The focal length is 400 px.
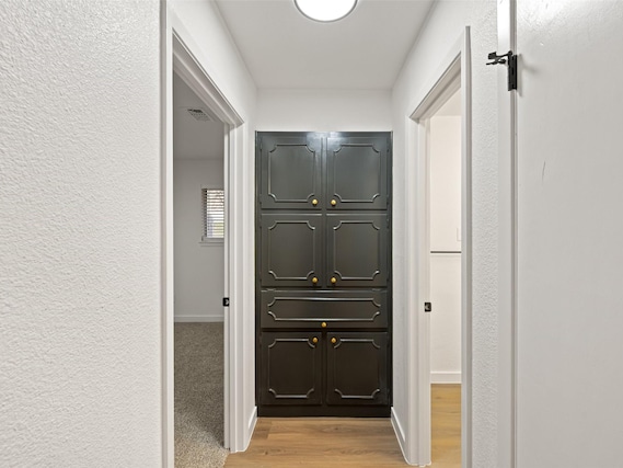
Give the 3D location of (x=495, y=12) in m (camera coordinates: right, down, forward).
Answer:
(0.59, -0.70, 1.25)

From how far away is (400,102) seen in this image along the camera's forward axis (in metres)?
2.82

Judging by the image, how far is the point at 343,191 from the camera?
10.4ft

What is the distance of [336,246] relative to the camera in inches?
125

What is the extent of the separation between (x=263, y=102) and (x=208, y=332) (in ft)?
12.2

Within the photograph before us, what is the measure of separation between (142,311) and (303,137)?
2.30m

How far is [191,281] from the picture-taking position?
21.3ft

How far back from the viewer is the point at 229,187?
2673 millimetres

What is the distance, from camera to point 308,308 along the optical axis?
3169mm

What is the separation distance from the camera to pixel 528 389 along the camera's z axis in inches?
38.9

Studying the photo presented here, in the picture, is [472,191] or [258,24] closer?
[472,191]

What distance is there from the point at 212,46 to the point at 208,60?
15 centimetres

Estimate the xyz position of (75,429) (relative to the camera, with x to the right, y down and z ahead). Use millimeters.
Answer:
(-486, 401, 834)

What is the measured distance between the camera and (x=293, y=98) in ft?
10.5

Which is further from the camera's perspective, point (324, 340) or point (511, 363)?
point (324, 340)

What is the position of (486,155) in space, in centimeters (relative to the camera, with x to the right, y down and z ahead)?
(59, -26, 132)

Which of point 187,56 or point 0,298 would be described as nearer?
point 0,298

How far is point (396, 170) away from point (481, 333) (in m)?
1.85

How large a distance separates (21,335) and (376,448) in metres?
2.55

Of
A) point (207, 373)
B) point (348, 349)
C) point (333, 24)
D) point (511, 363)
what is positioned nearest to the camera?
point (511, 363)

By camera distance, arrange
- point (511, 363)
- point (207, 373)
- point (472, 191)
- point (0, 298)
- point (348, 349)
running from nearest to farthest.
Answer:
point (0, 298) < point (511, 363) < point (472, 191) < point (348, 349) < point (207, 373)

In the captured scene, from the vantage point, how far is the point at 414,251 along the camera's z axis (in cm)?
252

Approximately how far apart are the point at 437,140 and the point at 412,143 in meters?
1.60
